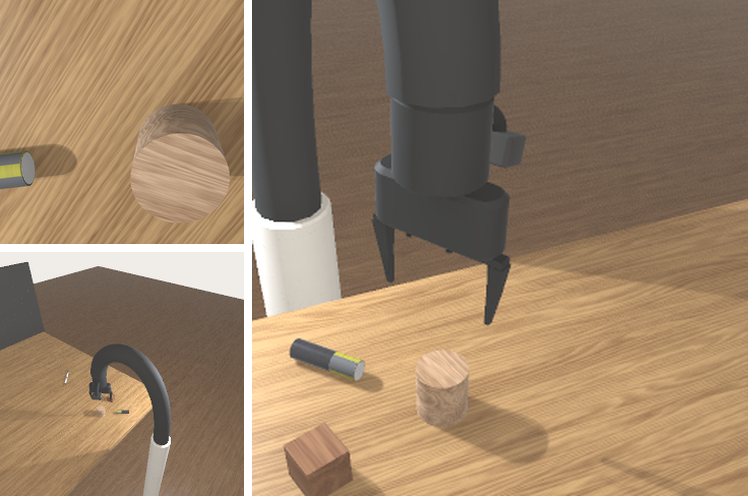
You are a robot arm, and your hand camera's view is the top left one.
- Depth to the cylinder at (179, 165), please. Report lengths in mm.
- 160 mm
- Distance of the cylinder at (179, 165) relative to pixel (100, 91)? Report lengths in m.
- 0.063 m
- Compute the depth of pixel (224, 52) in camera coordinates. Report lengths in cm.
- 18.7 cm
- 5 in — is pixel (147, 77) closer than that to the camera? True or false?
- false
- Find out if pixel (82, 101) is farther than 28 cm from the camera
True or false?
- false
